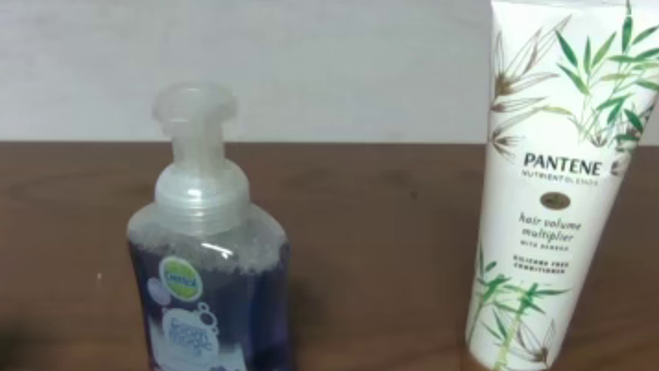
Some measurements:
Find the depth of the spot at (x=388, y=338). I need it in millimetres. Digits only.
360
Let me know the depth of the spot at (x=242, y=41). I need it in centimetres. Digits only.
56.7
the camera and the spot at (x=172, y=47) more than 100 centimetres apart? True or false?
false
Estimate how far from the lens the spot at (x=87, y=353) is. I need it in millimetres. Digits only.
345
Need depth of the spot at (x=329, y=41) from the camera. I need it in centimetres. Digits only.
56.8
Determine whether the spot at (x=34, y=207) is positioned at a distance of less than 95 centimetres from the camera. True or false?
true
